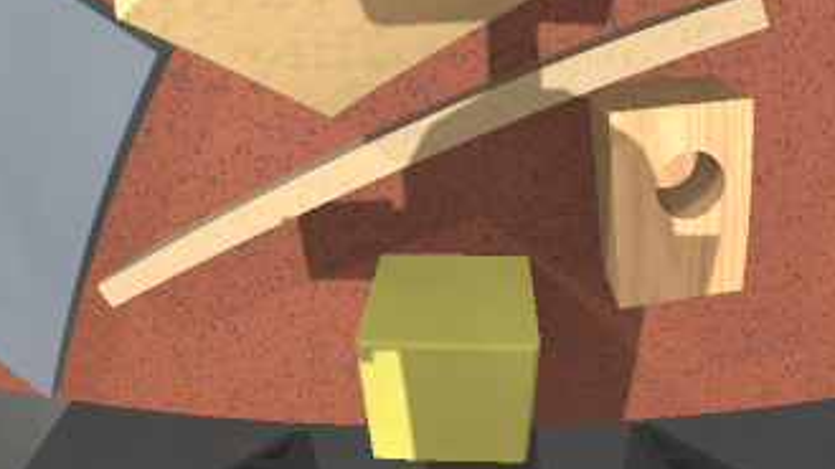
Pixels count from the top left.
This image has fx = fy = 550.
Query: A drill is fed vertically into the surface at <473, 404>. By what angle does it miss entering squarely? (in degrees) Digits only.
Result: 0
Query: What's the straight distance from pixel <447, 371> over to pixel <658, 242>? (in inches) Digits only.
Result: 2.8
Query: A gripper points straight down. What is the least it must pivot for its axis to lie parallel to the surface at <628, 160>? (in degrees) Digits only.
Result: 89
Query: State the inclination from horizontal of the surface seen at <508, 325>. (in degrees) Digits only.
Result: 90
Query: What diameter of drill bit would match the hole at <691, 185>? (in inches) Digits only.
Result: 0.8
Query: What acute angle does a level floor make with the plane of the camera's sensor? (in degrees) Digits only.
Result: 28
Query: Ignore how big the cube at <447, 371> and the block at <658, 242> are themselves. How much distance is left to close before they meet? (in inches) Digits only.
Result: 1.0
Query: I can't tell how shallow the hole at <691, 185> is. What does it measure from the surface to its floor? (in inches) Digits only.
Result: 0.9
